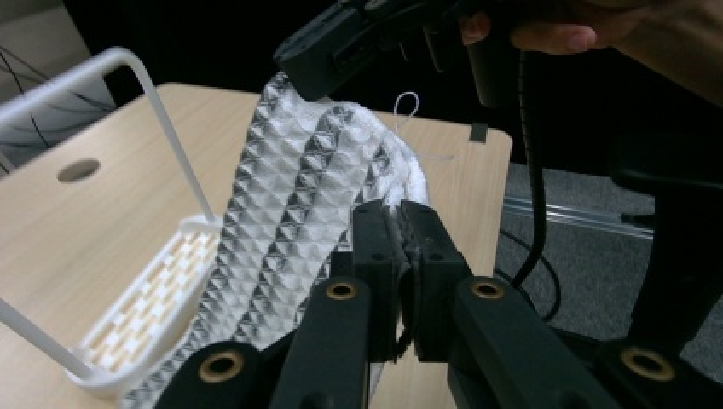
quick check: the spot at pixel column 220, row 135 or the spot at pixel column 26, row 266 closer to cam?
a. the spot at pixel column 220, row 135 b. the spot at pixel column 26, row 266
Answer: b
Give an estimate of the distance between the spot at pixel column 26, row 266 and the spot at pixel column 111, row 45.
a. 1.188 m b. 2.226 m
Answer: a
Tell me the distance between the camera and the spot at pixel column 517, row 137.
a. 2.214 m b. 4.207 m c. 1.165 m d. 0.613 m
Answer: c
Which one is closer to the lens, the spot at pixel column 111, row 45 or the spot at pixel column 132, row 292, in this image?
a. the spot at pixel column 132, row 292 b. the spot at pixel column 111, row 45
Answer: a
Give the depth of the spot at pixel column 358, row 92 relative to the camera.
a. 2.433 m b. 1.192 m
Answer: b
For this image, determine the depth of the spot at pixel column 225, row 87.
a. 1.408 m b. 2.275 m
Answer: a
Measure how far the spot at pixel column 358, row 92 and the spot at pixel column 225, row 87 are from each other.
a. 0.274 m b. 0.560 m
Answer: b
